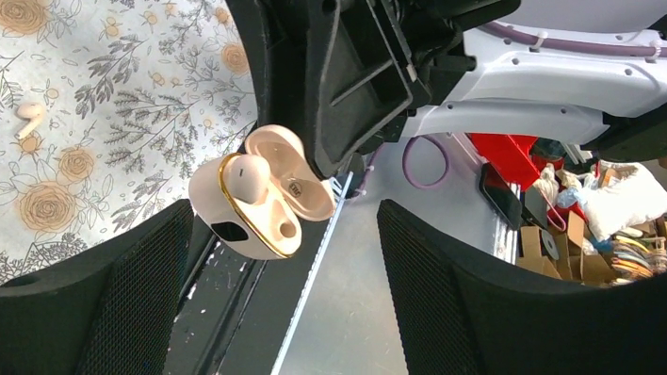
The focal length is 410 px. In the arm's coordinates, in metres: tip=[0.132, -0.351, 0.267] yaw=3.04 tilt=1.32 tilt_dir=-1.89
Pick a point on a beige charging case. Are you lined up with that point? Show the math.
Beige charging case: at (259, 229)
Where the gripper would land, going straight down: (255, 213)
Error right in the image ≈ 0.004 m
Error up in the image ≈ -0.006 m
Image right, in the arm's axes = (cos(yaw), sin(yaw)) = (cos(3.04), sin(3.04)) = (-0.995, 0.101)
Image up, in the arm's axes = (-sin(yaw), cos(yaw)) = (-0.101, -0.995)
Move = error right × image right + error up × image up = 0.004 × (-0.995, 0.101) + (-0.006) × (-0.101, -0.995) = (-0.003, 0.006) m
Target = tip + move = (0.132, -0.351) + (-0.003, 0.006) = (0.129, -0.345) m
Distance to move = √((-0.003)² + 0.006²) = 0.007 m
Lined up (within 0.02 m)? 0.007 < 0.02, so yes
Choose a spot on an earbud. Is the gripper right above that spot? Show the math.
Earbud: at (248, 174)
Where the gripper would land, going straight down: (255, 213)
Error right in the image ≈ -0.014 m
Error up in the image ≈ 0.010 m
Image right, in the arm's axes = (cos(yaw), sin(yaw)) = (cos(3.04), sin(3.04)) = (-0.995, 0.101)
Image up, in the arm's axes = (-sin(yaw), cos(yaw)) = (-0.101, -0.995)
Move = error right × image right + error up × image up = -0.014 × (-0.995, 0.101) + 0.010 × (-0.101, -0.995) = (0.013, -0.011) m
Target = tip + move = (0.132, -0.351) + (0.013, -0.011) = (0.145, -0.362) m
Distance to move = √(0.013² + (-0.011)²) = 0.017 m
Lined up (within 0.02 m)? 0.017 < 0.02, so yes
